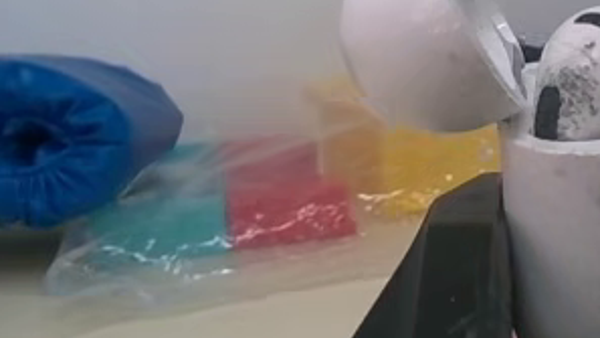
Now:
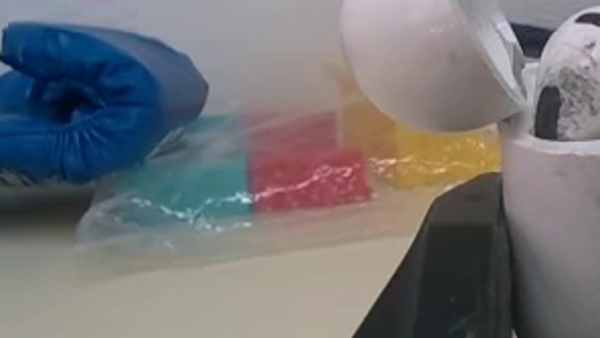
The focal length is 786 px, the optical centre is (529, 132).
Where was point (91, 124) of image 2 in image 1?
[58, 166]
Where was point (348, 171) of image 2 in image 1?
[333, 209]
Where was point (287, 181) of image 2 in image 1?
[269, 221]
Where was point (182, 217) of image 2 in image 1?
[158, 264]
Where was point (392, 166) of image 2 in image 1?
[380, 203]
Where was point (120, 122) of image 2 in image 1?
[89, 163]
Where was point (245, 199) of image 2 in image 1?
[224, 243]
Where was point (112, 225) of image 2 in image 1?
[82, 276]
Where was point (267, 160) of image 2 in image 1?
[247, 198]
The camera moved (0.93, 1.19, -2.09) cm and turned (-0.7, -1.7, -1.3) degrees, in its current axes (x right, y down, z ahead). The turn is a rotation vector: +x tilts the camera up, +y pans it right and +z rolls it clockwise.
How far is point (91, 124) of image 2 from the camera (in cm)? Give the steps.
Match in image 1: (58, 166)
Lens distortion: too large to triangulate
Estimated depth ≈ 47.0 cm
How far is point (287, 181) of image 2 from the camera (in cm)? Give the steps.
Match in image 1: (269, 221)
Lens distortion: small
Corrected for the turn = (269, 221) rotated by (0.7, 1.7, 1.3) degrees = (293, 205)
Shift in y = 205 − 181 = 24 px
Pixels from centre = 205 − 132 = 73 px
Depth = (focal length × move down − pixels from centre × move ahead) ÷ shift = (786 × 1.19 − 73 × (-2.09)) ÷ 24 = (935.34 − (-152.57)) ÷ 24 = 1087.91 ÷ 24 = 45.3 cm
